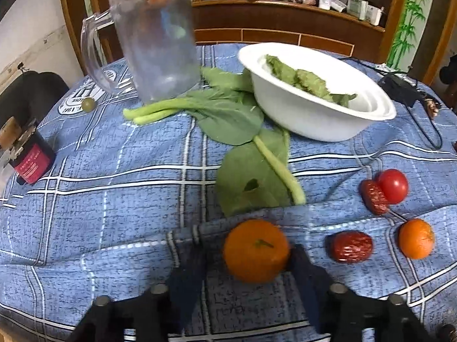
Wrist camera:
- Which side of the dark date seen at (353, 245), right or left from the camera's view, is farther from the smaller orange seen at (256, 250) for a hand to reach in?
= right
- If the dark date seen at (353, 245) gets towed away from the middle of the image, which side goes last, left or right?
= left
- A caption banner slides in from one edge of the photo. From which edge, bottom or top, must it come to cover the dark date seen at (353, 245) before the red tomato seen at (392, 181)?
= bottom
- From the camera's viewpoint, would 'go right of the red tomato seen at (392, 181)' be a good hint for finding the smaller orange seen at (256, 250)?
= no
